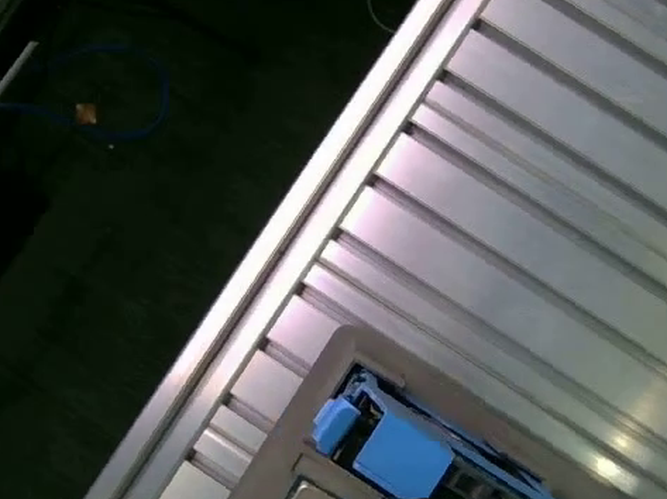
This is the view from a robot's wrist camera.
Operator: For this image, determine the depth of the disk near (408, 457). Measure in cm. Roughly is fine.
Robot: about 17 centimeters
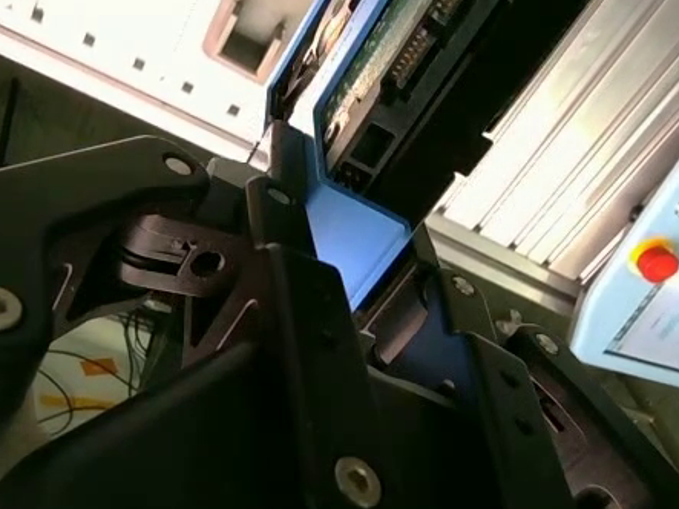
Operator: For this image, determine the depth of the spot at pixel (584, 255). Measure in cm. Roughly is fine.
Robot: about 57 centimeters
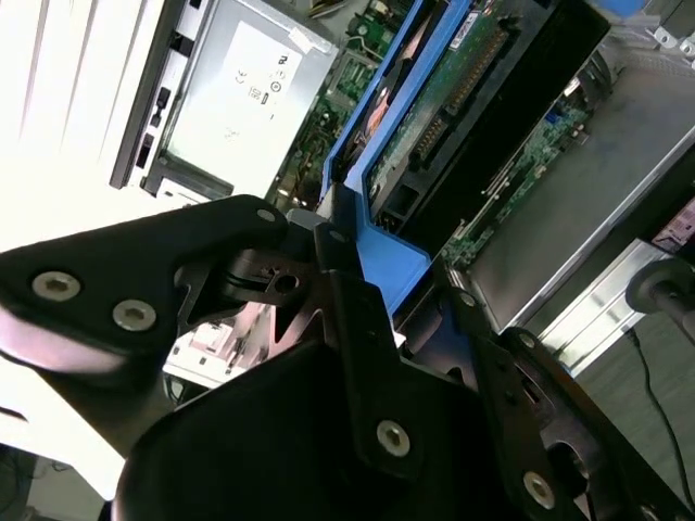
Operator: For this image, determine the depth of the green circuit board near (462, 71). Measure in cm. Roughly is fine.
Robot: about 12 centimeters
